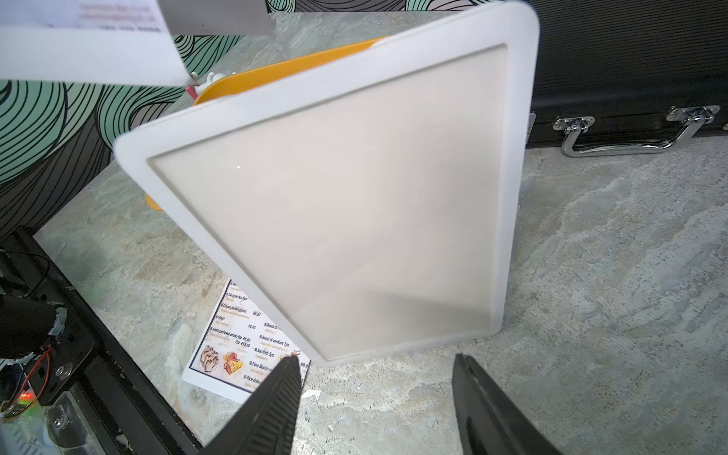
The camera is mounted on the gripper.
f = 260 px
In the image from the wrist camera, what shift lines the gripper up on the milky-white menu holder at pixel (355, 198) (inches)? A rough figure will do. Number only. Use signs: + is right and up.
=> (+0, +2)
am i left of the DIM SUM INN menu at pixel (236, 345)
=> no
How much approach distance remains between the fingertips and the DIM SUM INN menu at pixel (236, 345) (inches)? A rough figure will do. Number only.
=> 5
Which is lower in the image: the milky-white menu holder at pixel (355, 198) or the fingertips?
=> the fingertips
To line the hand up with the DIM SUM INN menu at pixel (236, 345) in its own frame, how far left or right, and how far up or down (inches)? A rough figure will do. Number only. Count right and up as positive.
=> (-6, -6)
